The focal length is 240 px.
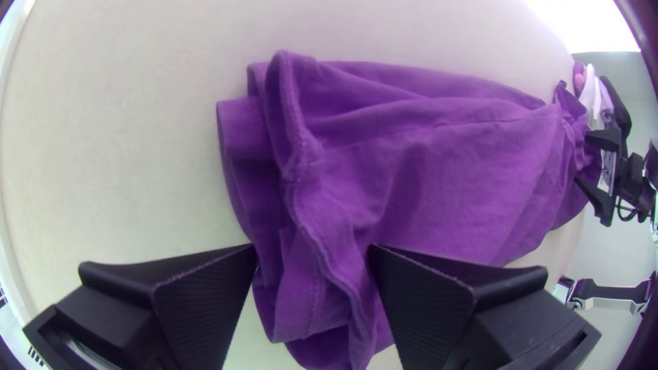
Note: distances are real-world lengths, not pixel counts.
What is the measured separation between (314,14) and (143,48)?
93 millimetres

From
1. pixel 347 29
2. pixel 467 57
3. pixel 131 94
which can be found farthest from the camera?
pixel 467 57

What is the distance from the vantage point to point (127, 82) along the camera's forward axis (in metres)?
0.08

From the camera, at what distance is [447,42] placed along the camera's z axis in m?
0.13

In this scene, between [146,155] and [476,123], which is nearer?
[146,155]

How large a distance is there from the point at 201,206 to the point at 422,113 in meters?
0.12

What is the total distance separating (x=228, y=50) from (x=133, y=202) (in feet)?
0.29

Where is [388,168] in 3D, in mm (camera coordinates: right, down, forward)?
(36, -10, 106)

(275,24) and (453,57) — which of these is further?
(453,57)

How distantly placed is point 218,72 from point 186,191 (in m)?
0.06

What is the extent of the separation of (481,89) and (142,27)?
0.718 feet

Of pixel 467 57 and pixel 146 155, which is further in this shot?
pixel 467 57

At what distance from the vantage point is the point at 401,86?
11.0 centimetres

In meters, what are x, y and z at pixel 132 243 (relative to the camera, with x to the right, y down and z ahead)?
(-0.095, 0.029, 0.096)

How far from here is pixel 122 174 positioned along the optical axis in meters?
0.09

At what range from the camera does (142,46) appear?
0.08m

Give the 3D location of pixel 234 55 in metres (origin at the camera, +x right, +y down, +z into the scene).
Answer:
(-0.037, -0.064, 0.096)

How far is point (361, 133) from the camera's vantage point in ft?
0.34

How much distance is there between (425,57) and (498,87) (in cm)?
7.7

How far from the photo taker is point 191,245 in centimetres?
10.5

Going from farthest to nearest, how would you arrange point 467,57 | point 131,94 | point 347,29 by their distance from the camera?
1. point 467,57
2. point 347,29
3. point 131,94

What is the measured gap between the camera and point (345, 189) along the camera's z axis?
0.10m

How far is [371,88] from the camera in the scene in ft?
0.33
